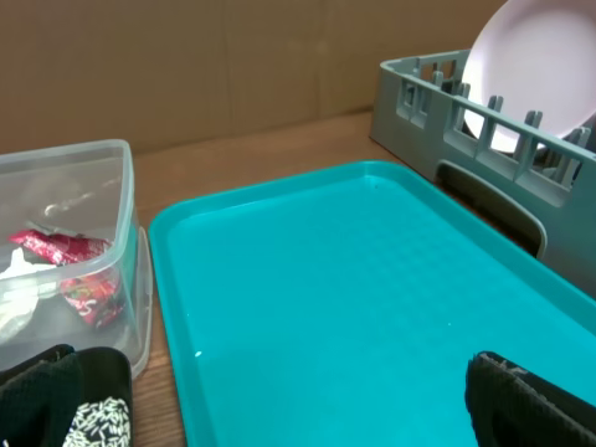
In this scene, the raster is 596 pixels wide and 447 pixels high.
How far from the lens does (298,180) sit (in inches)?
18.58

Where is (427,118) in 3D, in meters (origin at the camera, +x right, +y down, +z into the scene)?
(0.152, -0.123, 0.483)

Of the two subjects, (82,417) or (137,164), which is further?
(137,164)

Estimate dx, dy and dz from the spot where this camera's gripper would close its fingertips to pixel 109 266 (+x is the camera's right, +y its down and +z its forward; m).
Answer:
(-0.099, -0.010, 0.124)

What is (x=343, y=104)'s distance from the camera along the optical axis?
667mm

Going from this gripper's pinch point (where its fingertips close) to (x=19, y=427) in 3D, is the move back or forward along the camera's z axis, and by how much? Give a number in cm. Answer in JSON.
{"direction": "back", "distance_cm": 2.4}

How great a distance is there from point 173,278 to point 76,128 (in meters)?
0.313

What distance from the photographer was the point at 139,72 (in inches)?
20.60

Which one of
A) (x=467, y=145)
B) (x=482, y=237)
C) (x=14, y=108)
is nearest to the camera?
(x=482, y=237)

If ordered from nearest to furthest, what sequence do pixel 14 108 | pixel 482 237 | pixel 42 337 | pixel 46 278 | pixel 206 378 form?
pixel 46 278
pixel 42 337
pixel 206 378
pixel 482 237
pixel 14 108

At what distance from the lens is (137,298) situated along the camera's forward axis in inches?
11.14

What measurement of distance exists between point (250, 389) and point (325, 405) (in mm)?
51

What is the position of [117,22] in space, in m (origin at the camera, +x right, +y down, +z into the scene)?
(-0.224, -0.248, 0.485)

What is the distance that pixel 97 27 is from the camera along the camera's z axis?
0.479 m

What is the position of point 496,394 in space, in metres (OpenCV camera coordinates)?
(0.041, 0.036, 0.086)

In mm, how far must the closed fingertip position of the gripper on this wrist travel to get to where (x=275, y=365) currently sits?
199

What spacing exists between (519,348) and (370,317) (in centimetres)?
10.5

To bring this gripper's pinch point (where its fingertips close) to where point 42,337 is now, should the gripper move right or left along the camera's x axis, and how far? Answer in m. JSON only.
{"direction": "left", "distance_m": 0.145}

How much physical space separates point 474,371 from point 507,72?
1.640 feet

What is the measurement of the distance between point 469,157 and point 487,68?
160 mm

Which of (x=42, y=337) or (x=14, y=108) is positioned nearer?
(x=42, y=337)

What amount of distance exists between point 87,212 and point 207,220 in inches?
4.64

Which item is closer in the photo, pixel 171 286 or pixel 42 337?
pixel 42 337

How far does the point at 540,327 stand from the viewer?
1.012 ft

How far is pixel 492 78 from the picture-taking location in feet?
1.673

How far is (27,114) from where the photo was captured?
0.497 m

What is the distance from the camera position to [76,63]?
1.607 feet
